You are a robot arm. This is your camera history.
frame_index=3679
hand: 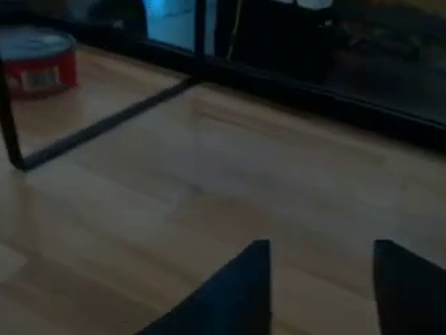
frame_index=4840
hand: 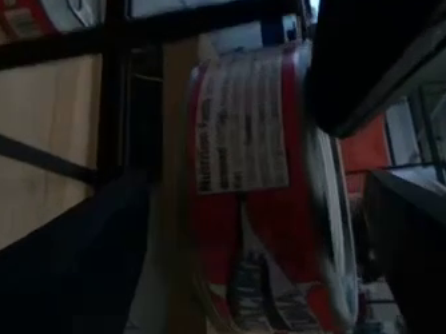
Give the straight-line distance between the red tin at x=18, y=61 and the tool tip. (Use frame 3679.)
12.7 inches
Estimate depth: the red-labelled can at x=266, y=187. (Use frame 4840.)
3.7 inches
